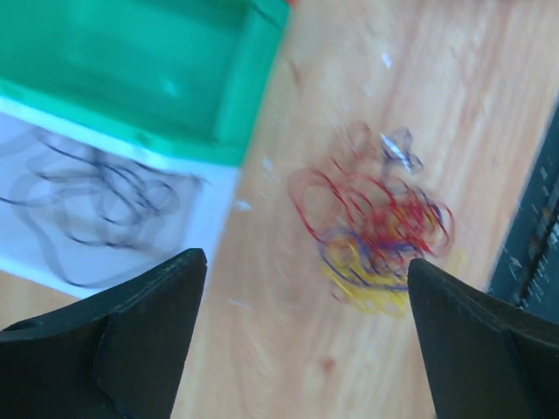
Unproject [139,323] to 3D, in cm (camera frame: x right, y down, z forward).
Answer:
(-3.5, 2.8, 9.5)

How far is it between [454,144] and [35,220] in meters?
0.358

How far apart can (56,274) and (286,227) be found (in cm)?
17.7

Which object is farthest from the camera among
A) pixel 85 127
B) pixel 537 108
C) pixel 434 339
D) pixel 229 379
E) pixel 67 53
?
pixel 229 379

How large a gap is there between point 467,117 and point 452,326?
0.800 ft

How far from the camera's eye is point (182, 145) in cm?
25.0

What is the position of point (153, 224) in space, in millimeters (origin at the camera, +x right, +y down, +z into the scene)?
(-111, 14, 341)

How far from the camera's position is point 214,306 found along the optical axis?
357mm

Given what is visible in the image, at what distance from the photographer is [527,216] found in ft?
1.010

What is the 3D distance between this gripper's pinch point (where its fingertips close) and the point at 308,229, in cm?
18.1

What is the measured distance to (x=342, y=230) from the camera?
0.325m

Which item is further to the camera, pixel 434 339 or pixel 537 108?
pixel 537 108

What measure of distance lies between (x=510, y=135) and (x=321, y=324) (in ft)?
0.752

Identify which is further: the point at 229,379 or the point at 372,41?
the point at 229,379

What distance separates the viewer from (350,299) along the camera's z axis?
339mm

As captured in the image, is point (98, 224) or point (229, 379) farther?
point (229, 379)

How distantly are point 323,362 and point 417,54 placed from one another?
0.284 meters

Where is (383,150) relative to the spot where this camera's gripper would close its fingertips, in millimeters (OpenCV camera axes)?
(75, -68, 157)

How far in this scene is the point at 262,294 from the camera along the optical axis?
34.8 centimetres

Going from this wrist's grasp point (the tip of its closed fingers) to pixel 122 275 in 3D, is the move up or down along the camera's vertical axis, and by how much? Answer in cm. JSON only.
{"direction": "down", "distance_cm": 3.2}

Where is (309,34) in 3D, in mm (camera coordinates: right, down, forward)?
(24, -136, 293)

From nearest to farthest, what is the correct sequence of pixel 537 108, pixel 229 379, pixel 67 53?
pixel 537 108 < pixel 67 53 < pixel 229 379

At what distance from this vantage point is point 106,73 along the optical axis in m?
0.317

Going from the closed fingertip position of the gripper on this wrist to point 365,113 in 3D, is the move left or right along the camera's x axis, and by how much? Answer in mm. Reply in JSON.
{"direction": "right", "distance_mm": 59}

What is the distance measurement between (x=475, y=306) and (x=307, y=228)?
9.50 inches

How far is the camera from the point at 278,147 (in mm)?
316

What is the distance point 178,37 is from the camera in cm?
30.4
